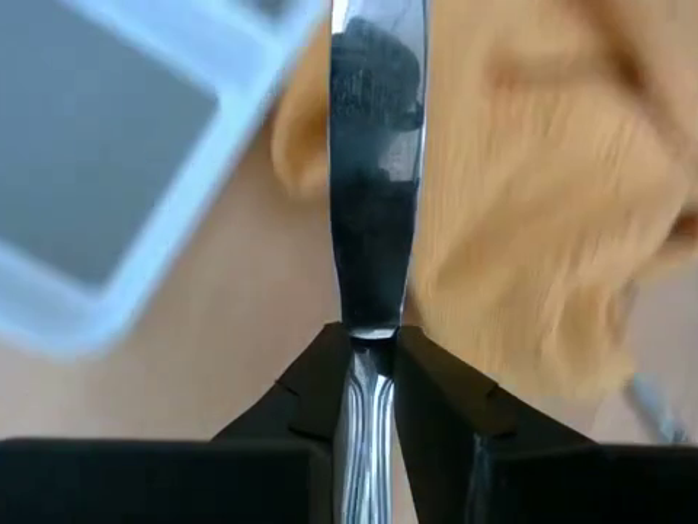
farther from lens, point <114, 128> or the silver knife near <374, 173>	Point <114, 128>
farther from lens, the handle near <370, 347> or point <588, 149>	Point <588, 149>
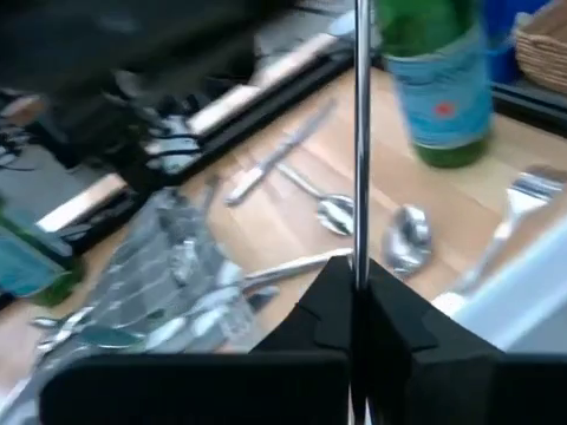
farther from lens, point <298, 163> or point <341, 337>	Point <298, 163>
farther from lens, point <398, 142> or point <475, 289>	Point <398, 142>
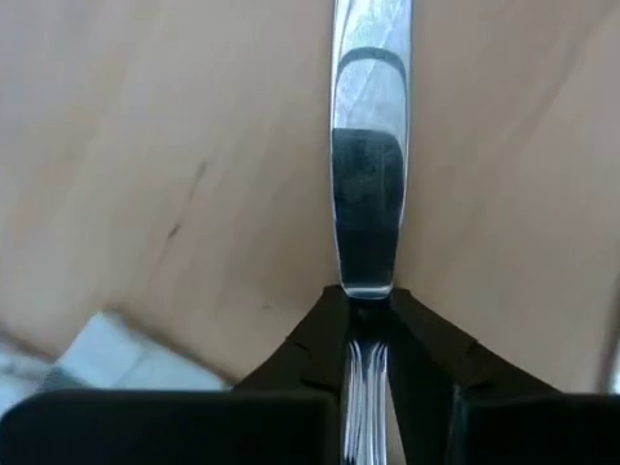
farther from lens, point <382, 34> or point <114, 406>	Point <382, 34>
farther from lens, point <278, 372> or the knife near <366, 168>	The knife near <366, 168>
